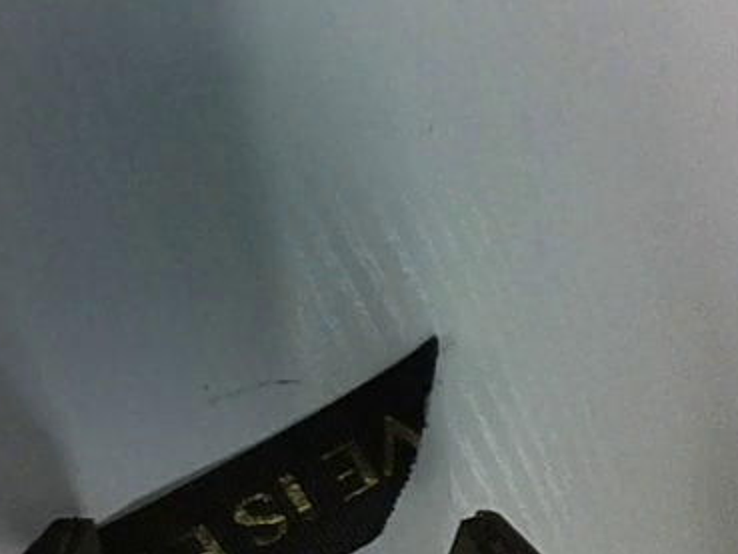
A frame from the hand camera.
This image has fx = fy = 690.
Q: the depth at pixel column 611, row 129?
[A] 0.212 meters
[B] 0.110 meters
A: B
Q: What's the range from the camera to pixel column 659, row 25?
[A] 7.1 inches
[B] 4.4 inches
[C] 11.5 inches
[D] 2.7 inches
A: B
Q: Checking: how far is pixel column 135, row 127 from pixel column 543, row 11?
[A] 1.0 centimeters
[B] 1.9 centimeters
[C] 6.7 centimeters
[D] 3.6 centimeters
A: C
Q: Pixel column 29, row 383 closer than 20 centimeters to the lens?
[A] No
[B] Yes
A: B
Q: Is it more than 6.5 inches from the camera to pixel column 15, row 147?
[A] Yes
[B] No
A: B
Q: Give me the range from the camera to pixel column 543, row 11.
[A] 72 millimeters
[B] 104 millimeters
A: B
